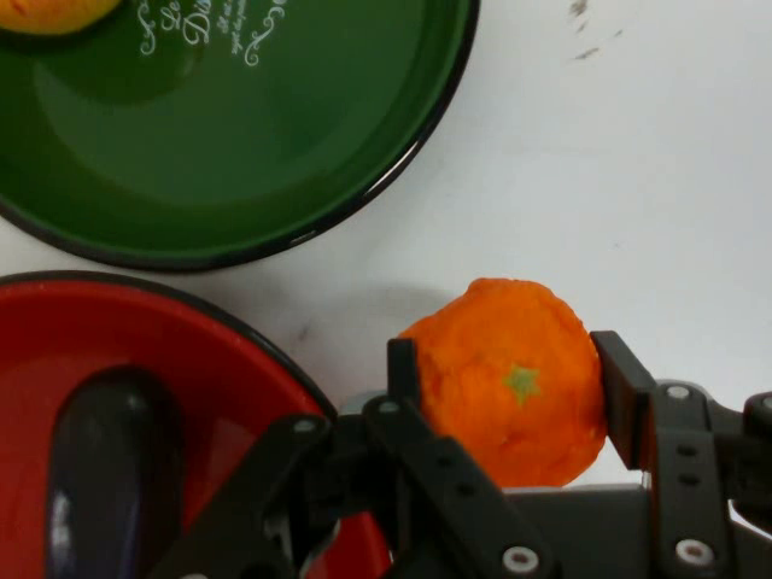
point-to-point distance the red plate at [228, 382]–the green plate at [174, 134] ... 10 cm
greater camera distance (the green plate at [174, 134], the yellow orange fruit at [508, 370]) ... The green plate
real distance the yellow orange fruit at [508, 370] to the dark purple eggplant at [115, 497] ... 14 cm
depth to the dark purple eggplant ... 23 cm
